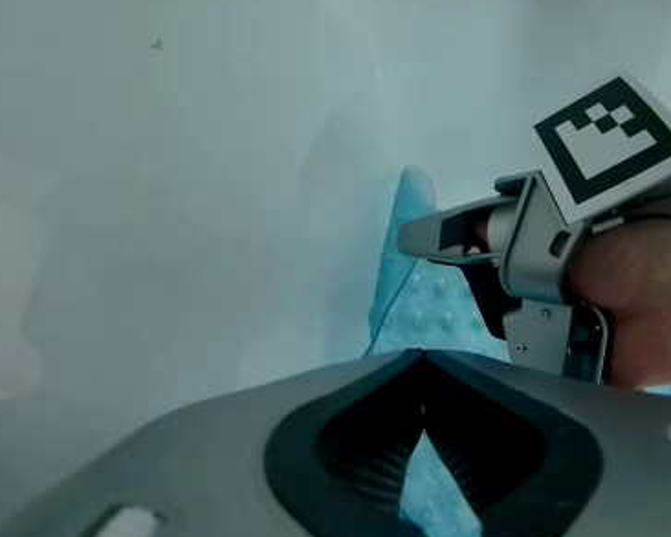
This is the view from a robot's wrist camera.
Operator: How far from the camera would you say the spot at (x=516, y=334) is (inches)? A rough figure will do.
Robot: Approximately 5 in.
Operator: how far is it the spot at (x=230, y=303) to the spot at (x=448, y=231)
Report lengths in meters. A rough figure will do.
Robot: Approximately 0.14 m.
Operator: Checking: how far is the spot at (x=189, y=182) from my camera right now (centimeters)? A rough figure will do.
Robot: Approximately 13 cm.
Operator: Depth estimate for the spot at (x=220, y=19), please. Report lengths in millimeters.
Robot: Approximately 106 mm.
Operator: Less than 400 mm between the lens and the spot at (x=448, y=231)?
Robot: Yes.
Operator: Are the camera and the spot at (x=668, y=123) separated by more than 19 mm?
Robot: Yes.
